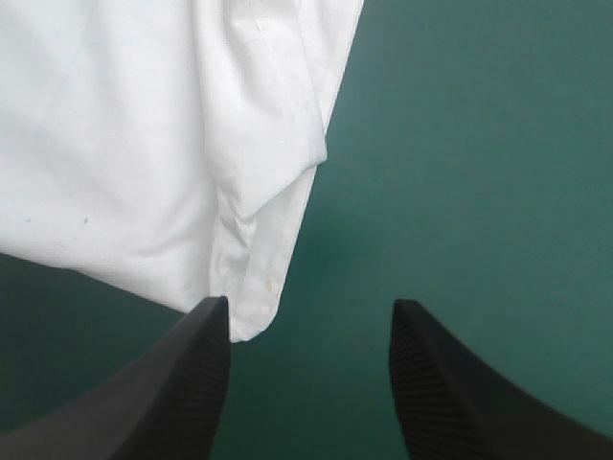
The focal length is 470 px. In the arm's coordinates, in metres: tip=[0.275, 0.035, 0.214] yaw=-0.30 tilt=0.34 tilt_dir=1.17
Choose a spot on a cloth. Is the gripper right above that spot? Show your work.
Cloth: at (165, 122)
Spot straight below the gripper: (298, 262)
Gap right in the picture ~ -0.071 m
Gap up in the picture ~ 0.072 m
Picture right, in the arm's axes = (cos(yaw), sin(yaw)) = (cos(-0.30), sin(-0.30)) = (0.955, -0.296)
Picture up, in the arm's axes = (-sin(yaw), cos(yaw)) = (0.296, 0.955)
Move = gap right * picture right + gap up * picture up = -0.071 * (0.955, -0.296) + 0.072 * (0.296, 0.955) = (-0.046, 0.090) m
Target = tip + move = (0.275, 0.035) + (-0.046, 0.090) = (0.229, 0.125) m
Distance to move = sqrt((-0.046)**2 + 0.090**2) = 0.101 m
Lined up (within 0.02 m)? 0.101 >= 0.02, so no
